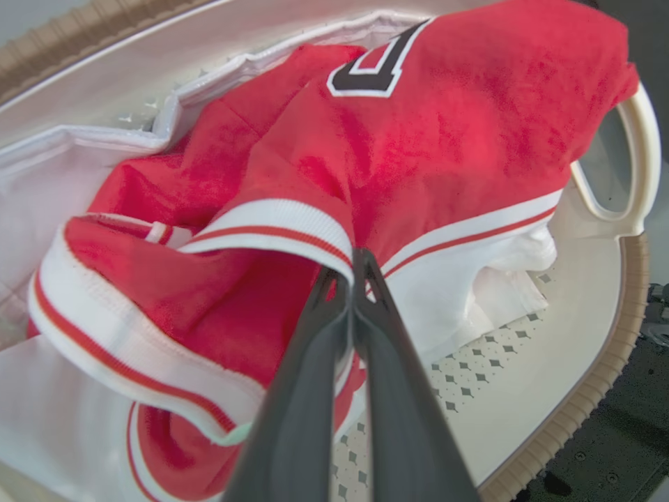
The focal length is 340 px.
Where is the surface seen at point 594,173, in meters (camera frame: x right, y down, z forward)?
(0.282, -0.084, 0.353)

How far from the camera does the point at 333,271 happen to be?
0.312ft

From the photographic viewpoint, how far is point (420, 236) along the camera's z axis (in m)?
0.14

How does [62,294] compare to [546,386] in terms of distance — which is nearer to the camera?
[62,294]

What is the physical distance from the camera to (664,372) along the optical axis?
0.933 feet

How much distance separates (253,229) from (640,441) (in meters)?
0.34

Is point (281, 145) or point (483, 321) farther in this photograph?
point (483, 321)

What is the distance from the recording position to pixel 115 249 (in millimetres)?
98

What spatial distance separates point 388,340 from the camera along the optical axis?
73 mm

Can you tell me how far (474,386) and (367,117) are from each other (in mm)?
167

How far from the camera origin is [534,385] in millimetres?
179

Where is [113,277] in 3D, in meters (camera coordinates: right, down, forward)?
(-0.064, 0.008, 0.098)

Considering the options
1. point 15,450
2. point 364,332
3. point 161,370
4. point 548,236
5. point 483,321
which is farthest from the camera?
point 483,321

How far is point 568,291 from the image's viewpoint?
19.5 centimetres

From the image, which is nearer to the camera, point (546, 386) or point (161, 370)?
point (161, 370)

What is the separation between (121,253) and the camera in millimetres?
98

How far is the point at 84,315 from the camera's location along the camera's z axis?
97 mm

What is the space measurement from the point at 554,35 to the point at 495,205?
0.06 m

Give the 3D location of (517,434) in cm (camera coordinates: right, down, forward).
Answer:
(9.0, 9.0, 16.4)

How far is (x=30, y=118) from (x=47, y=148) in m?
0.01

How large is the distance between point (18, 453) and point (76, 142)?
0.384 ft

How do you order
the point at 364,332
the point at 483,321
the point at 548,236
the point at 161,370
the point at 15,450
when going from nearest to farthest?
the point at 364,332 < the point at 161,370 < the point at 15,450 < the point at 548,236 < the point at 483,321
